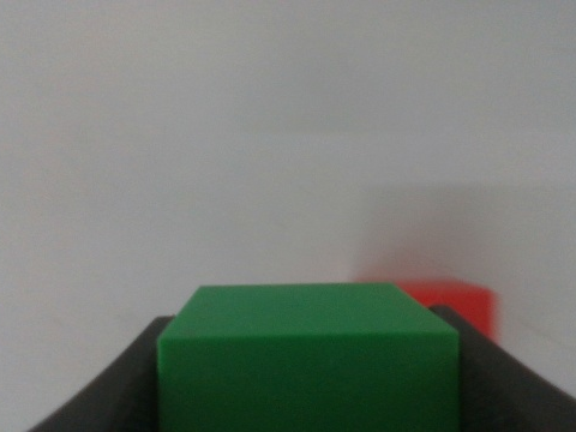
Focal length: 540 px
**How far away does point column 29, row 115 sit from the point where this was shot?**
Roughly 26.4 cm.

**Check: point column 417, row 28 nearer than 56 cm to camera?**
Yep.

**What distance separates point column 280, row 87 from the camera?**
Roughly 26.1 cm.

